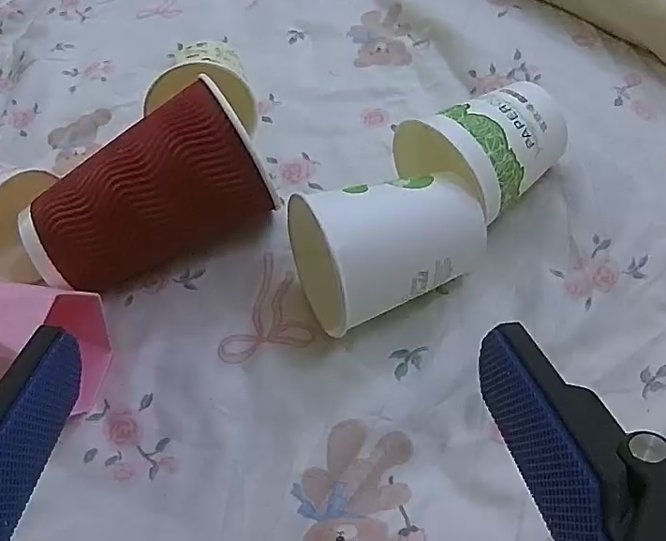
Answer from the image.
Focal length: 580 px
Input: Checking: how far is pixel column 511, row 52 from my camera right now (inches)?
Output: Roughly 14.7 inches from the viewpoint.
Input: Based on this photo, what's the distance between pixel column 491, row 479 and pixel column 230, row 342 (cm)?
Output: I get 14.5 centimeters.
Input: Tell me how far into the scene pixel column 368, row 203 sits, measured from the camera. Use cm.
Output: Pixel column 368, row 203 sits about 25.4 centimeters away.
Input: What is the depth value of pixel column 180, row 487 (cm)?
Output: Roughly 25.0 centimeters.
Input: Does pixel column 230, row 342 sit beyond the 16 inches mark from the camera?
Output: nope
